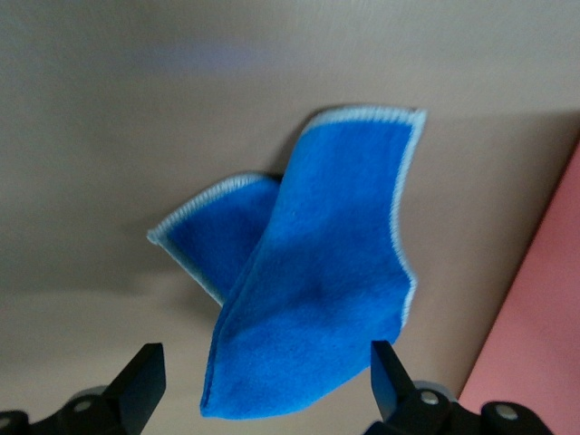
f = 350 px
Quick one: depth of the surface at (274, 400)?
=> 172mm
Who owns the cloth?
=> I can't tell from the photo who owns the cloth.
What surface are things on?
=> They are on a plain, smooth, beige-grey surface.
How far into the scene is the cloth seen at (317, 281), counting from the camera?
=> 181mm
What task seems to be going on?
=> The gripper seems to be positioned to pick up or fold a blue cloth.
What's the range from the camera to the surface at (279, 131)?
=> 160mm
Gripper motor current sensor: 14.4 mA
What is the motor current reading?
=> The gripper motor current reads 14.4 mA.
